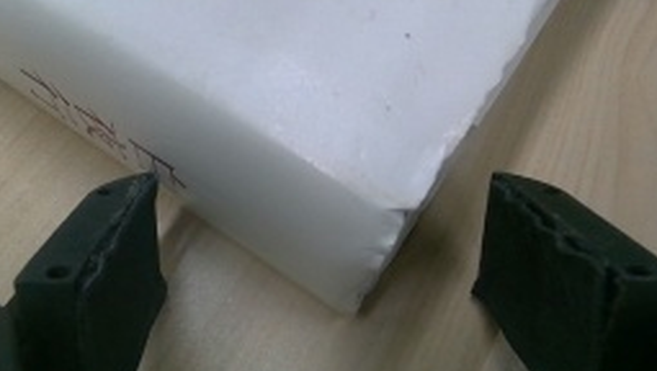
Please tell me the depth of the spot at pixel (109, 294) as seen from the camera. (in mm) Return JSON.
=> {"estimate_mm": 68}
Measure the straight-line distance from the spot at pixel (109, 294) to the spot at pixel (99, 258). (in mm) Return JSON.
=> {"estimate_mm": 5}
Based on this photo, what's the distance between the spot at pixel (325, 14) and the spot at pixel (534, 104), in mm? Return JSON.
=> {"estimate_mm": 73}
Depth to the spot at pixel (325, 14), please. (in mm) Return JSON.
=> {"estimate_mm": 82}
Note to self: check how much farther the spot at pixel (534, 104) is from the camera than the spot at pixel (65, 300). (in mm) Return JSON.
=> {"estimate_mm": 75}
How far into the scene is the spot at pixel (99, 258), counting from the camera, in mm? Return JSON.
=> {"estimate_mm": 67}
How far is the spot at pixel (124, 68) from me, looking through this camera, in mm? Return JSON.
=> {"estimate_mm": 77}
